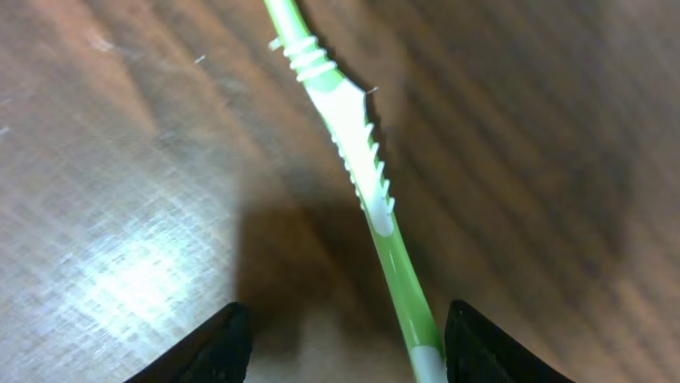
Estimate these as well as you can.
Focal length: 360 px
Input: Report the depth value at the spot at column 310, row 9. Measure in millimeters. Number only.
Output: 92
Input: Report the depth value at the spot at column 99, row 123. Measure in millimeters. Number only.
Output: 89
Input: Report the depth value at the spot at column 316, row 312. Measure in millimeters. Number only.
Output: 100
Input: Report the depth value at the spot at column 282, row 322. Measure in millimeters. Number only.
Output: 99
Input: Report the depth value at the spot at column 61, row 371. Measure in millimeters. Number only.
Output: 93
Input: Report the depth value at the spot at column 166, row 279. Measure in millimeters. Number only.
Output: 94
